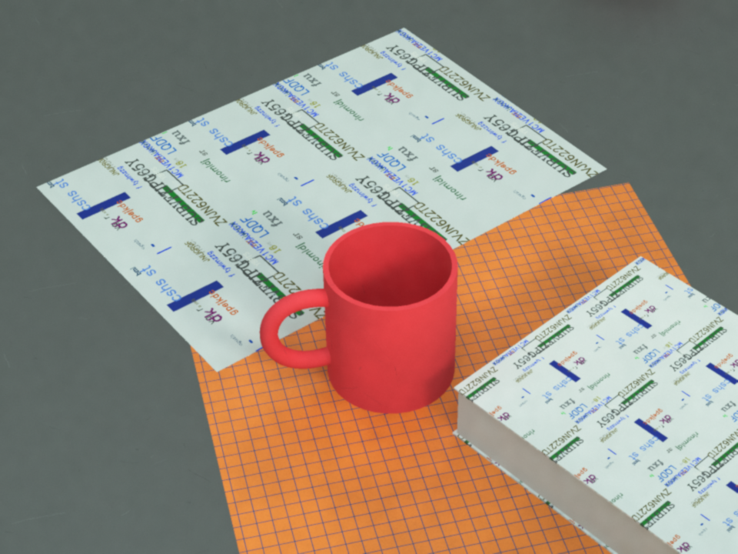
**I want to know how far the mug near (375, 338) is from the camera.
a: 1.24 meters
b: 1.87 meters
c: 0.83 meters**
c

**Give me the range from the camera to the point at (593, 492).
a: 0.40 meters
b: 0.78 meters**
b

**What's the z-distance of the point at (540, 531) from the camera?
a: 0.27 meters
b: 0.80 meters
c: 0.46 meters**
b

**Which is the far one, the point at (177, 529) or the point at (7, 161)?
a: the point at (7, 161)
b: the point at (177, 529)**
a

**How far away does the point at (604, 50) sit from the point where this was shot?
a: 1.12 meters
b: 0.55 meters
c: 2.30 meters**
a

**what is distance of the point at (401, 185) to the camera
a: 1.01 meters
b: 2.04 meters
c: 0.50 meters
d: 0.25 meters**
a

